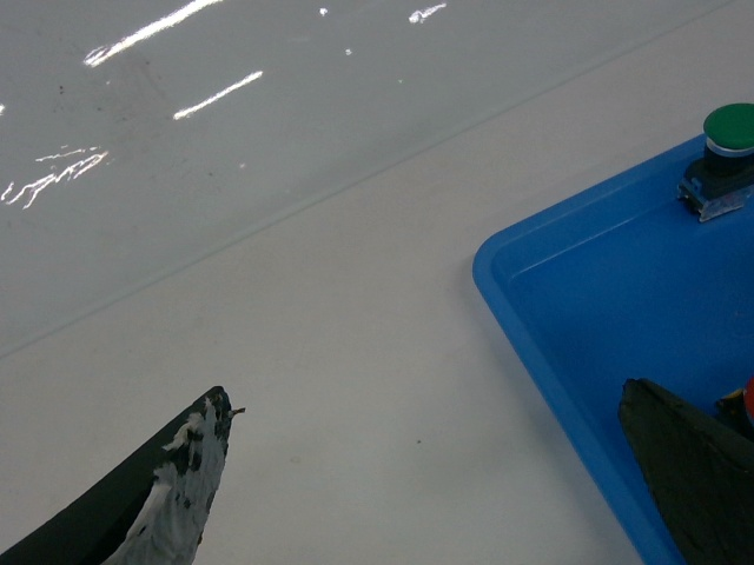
Need to align with the green button: what's my horizontal and vertical correction (millimetres)?
Right 201 millimeters and up 12 millimeters.
Current distance from fingertips to the shallow blue tray (millimetres)?
278 millimeters.
